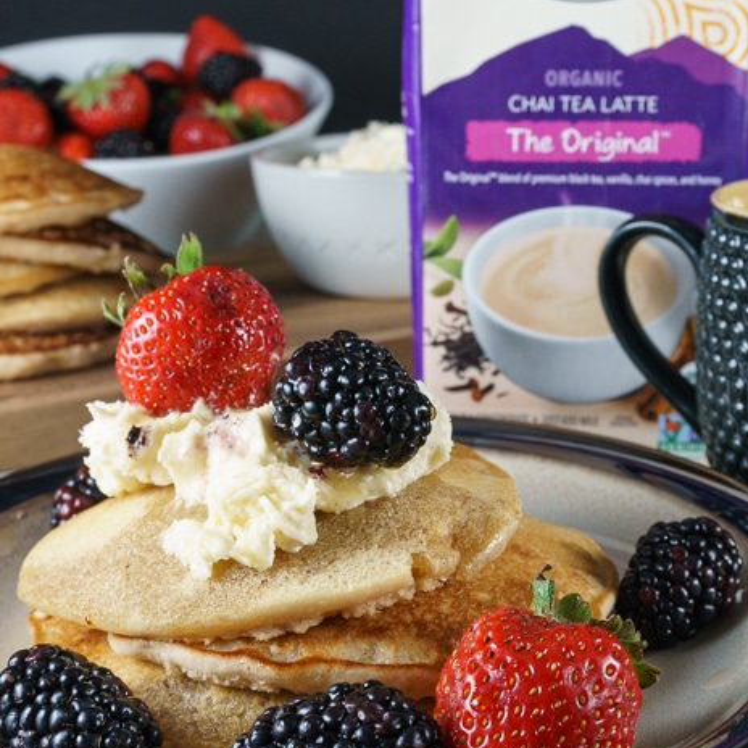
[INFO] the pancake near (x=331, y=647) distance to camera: 0.396 meters
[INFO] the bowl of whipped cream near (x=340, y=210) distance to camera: 0.677 meters
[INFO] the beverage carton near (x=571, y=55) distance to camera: 0.535 meters
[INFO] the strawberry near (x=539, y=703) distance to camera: 0.364 meters
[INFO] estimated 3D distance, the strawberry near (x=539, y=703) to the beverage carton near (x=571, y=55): 0.215 meters
